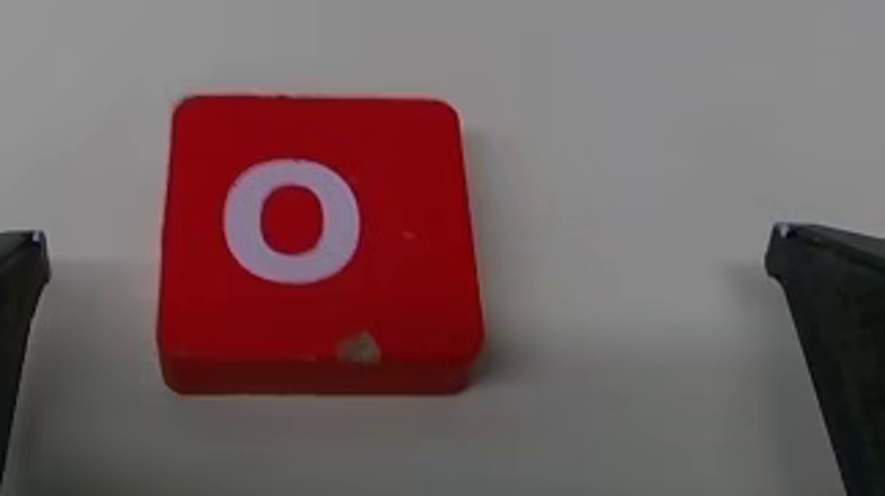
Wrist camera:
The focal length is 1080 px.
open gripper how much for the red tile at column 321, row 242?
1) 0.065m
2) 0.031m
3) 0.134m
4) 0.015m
2

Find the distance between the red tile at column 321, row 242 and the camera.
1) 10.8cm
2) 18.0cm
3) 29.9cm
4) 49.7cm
1

